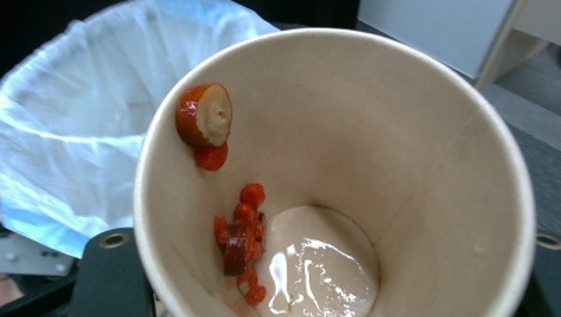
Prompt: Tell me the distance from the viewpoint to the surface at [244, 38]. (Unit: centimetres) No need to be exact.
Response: around 28 centimetres

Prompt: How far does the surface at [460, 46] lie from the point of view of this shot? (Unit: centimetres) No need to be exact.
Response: around 138 centimetres

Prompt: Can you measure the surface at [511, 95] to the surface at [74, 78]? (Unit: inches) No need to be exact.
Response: around 67 inches

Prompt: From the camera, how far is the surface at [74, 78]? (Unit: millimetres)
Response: around 298 millimetres

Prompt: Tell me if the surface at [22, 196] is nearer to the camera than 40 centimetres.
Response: yes

